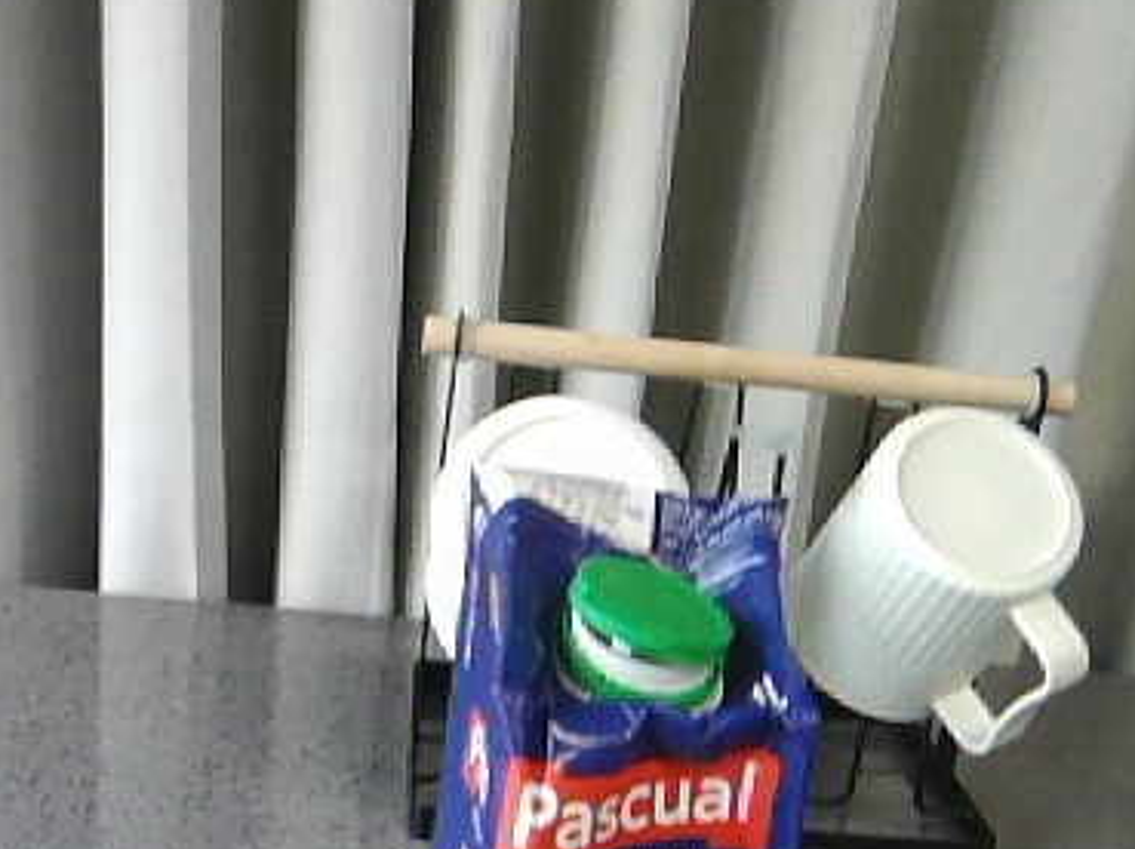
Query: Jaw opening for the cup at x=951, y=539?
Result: 3.9 inches
